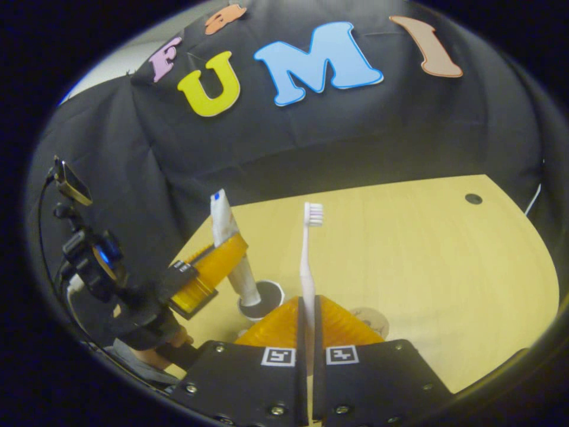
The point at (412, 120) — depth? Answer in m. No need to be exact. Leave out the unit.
0.38
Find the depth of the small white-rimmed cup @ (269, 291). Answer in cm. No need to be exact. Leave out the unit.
23
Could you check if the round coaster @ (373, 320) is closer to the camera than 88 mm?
no
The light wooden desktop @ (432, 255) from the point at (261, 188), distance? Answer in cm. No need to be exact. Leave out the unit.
69
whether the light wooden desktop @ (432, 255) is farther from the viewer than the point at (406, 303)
yes
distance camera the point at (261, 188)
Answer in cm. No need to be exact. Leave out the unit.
80
